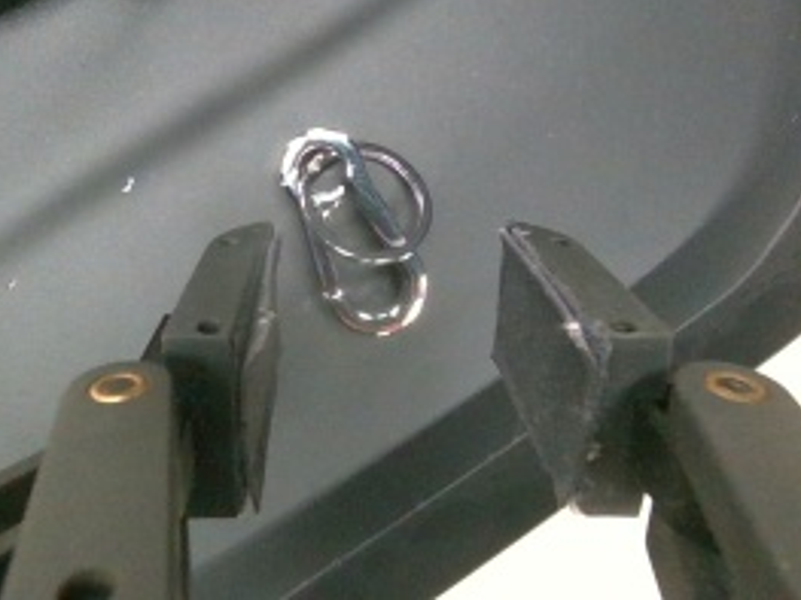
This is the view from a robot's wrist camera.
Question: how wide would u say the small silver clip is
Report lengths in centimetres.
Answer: 2.9cm

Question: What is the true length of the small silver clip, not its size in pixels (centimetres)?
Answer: 4.9cm

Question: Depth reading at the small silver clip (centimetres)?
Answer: 15.3cm

